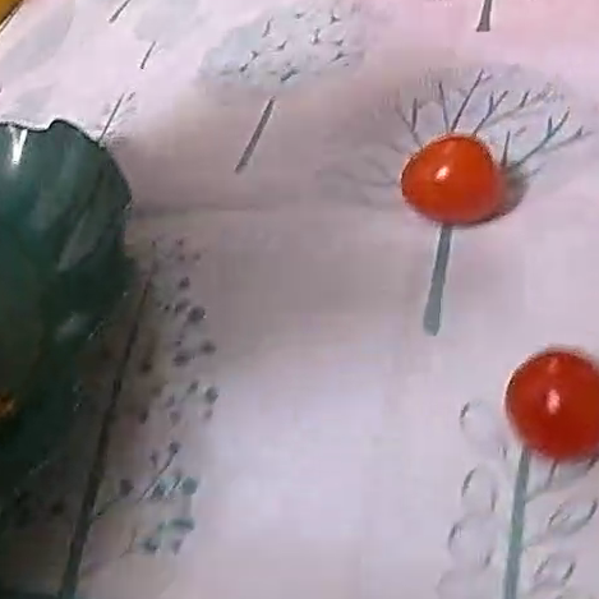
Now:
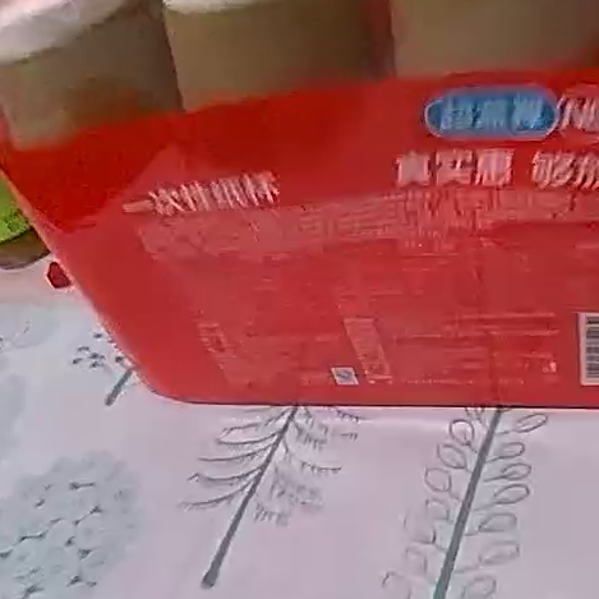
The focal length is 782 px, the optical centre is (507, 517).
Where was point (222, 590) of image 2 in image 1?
[499, 31]
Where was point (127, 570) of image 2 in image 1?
[393, 40]
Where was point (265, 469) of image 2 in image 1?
out of view
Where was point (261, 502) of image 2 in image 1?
out of view
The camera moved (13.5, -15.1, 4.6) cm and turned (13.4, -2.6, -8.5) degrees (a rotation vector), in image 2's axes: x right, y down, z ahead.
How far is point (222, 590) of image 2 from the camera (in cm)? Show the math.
In image 1: (499, 31)
Lens distortion: too large to triangulate
Depth ≈ 26.3 cm
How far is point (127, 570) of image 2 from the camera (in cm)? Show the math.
In image 1: (393, 40)
Lens distortion: too large to triangulate
Depth ≈ 27.2 cm
